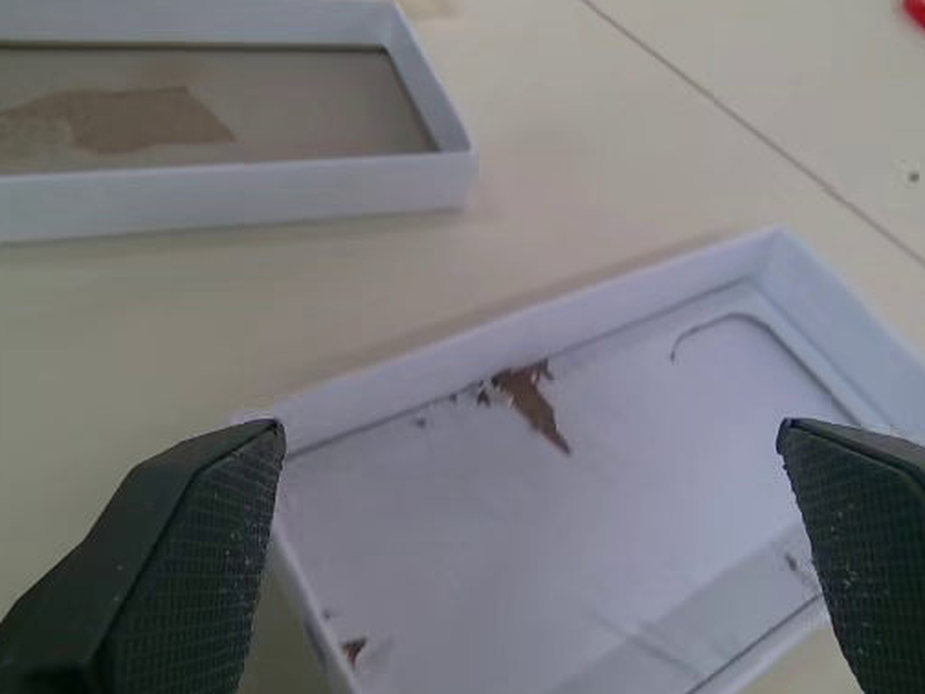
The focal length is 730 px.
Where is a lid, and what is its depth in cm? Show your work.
Location: (626, 595)
Opposite edges: (474, 330), (744, 683)
Apparent span = sqrt((744 - 474)^2 + (683 - 330)^2) = 444 px
Real span ≈ 10.8 cm
Depth = focal length * real span / apparent span = 730 * 10.8 / 444 = 17.8 cm
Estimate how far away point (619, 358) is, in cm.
23.0
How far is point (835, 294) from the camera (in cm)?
24.6
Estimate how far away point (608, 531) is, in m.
0.189
